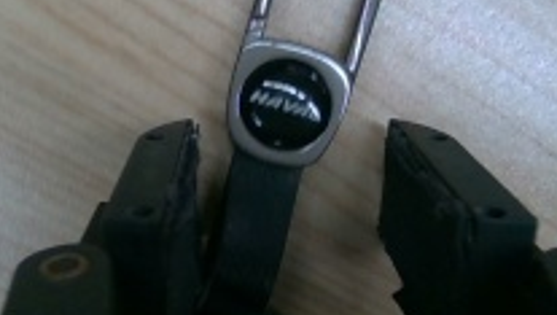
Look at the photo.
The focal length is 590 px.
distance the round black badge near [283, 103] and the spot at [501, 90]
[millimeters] roughly 43 millimetres
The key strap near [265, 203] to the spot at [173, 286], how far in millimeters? roughly 22 millimetres
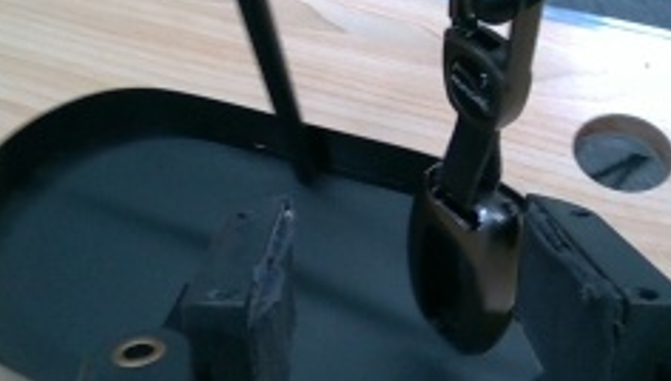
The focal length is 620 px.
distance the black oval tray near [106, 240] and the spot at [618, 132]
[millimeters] roughly 274 millimetres
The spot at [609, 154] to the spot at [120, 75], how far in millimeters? roughly 288 millimetres
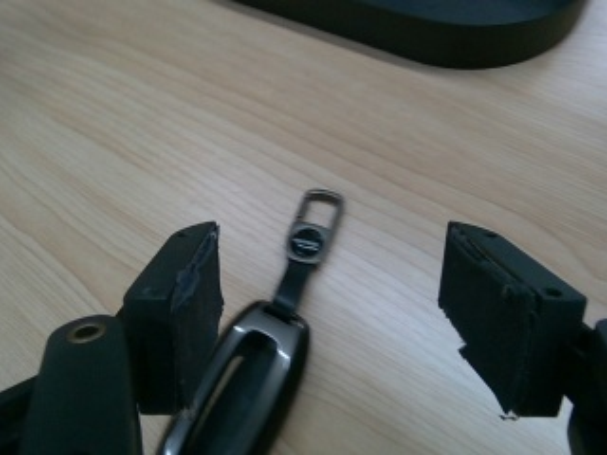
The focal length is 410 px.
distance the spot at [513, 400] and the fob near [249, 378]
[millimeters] roughly 107 millimetres
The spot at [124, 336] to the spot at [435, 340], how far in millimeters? roughly 143 millimetres
